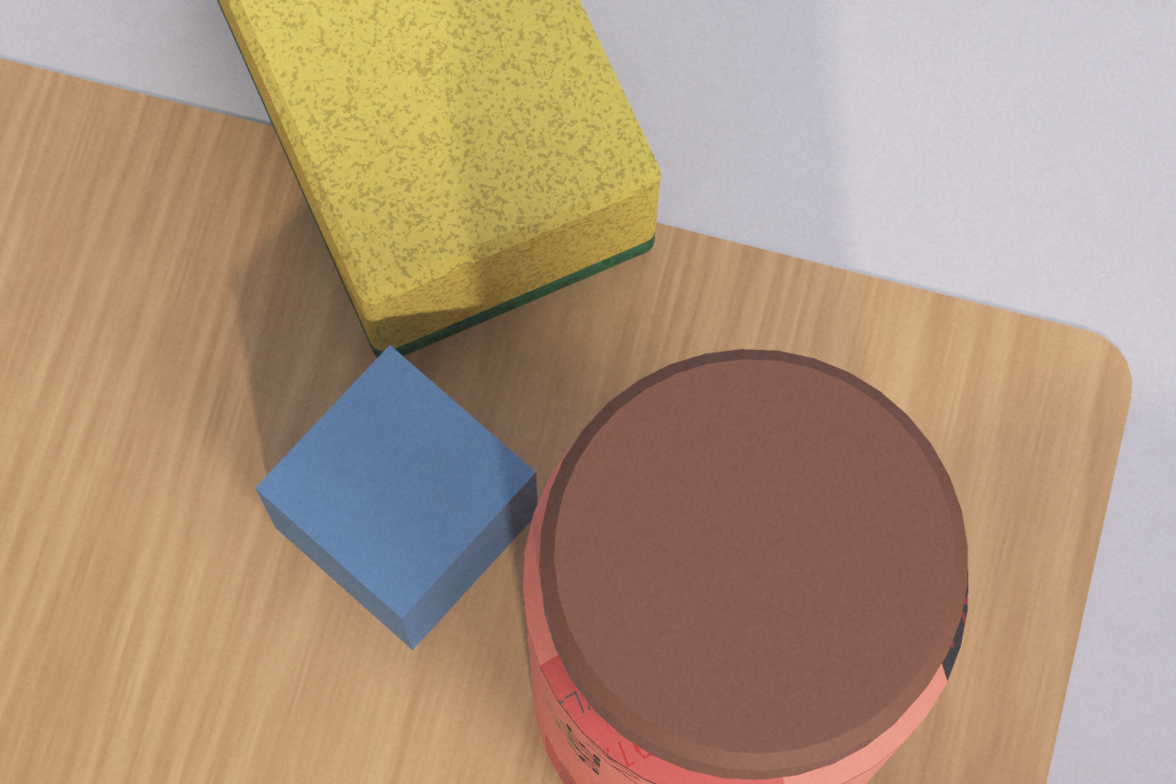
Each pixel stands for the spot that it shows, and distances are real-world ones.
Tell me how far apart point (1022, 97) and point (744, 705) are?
19.0cm

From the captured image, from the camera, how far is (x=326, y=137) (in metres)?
0.480

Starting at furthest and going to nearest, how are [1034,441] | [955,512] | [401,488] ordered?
[1034,441]
[401,488]
[955,512]

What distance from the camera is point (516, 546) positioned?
19.83 inches

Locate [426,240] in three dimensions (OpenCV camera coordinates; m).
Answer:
(-0.027, -0.026, 0.475)

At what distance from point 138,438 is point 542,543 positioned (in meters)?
0.148

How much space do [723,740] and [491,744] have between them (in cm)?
12.8

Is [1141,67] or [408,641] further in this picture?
[1141,67]

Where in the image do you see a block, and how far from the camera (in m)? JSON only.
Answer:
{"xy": [401, 497], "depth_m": 0.472}

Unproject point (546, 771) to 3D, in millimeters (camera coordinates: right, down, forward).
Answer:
(-7, 66, 494)

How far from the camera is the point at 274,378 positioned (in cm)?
51.1

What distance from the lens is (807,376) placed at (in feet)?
1.262

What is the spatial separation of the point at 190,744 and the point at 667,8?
162mm

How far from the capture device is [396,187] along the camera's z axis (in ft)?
1.566

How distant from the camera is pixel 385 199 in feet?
1.565

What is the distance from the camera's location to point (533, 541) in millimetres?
398

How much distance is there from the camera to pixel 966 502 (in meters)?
0.506
